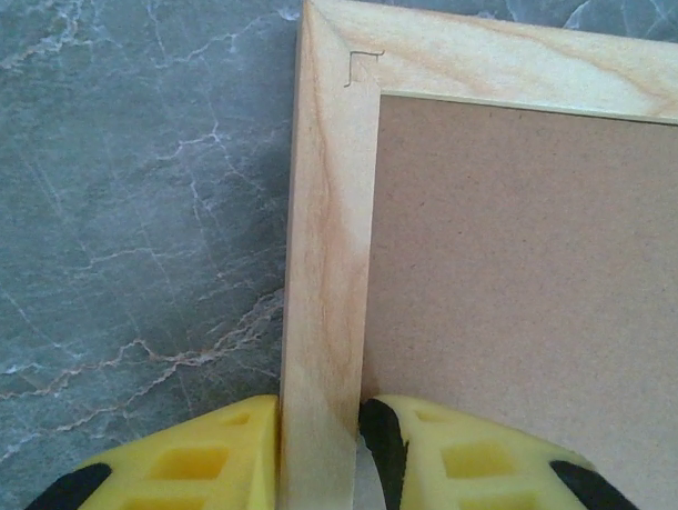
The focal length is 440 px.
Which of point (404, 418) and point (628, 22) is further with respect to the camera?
point (628, 22)

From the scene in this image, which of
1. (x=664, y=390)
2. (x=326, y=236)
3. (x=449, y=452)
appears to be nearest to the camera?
(x=449, y=452)

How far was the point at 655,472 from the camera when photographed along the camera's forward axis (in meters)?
0.117

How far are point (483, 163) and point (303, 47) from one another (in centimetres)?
4.7

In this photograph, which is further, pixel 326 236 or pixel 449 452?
pixel 326 236

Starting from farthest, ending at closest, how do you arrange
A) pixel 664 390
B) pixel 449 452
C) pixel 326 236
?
1. pixel 664 390
2. pixel 326 236
3. pixel 449 452

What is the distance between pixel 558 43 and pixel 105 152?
9.9cm

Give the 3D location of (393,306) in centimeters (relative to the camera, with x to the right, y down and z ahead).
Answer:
(1.2, 1.2, 10.0)

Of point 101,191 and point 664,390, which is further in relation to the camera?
point 664,390

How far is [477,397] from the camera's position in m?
0.105

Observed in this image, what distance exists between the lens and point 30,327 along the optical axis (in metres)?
0.088

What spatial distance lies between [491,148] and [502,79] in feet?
0.048

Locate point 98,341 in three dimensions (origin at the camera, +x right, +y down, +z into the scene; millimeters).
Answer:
(-51, 18, 91)

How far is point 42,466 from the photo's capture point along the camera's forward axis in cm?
9.2

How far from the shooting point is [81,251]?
0.289ft

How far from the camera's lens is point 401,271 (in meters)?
0.099

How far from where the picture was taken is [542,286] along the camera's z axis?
0.105m

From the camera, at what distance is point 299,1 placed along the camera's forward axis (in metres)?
0.090

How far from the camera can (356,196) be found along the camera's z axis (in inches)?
3.59

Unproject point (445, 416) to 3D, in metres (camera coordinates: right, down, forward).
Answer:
(0.019, 0.029, 0.078)

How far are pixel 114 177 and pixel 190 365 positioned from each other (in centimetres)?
4.2

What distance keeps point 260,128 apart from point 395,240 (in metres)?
0.038
